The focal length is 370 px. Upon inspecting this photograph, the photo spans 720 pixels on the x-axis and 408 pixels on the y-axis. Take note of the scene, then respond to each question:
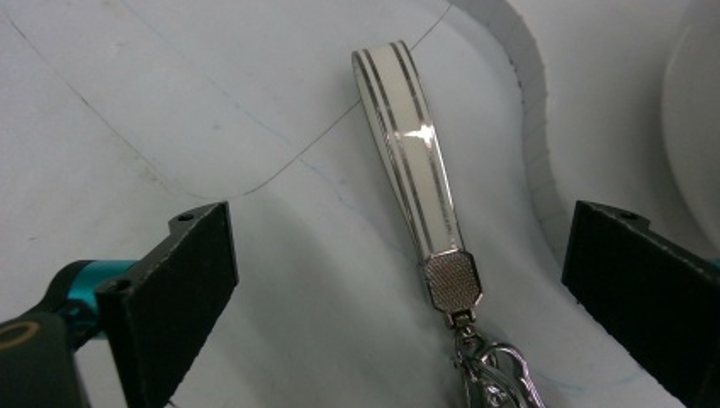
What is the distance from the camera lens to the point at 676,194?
0.366 ft

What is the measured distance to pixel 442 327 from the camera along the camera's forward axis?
0.115m

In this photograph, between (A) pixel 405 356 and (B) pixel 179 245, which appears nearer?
(B) pixel 179 245

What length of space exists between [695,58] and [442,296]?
86mm

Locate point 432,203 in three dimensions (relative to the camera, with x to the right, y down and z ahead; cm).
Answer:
(2.3, -0.1, 11.4)

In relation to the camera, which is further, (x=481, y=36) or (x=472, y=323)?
(x=481, y=36)

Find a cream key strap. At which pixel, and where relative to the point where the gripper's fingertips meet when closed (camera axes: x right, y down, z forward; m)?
[406,148], offset (0.006, -0.026, 0.002)

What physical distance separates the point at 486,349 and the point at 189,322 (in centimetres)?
8.2

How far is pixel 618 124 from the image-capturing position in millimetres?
117

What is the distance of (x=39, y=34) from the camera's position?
0.456 ft

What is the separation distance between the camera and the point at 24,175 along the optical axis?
125 millimetres

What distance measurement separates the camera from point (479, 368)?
0.346ft

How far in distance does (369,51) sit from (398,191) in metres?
0.048

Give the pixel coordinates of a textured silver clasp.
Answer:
(452, 281)

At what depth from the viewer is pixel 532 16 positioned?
128 millimetres

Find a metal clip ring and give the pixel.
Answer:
(493,374)

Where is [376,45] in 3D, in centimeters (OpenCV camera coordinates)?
(0.7, -6.1, 14.0)

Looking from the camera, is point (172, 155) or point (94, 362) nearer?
point (94, 362)

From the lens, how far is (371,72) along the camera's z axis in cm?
12.0
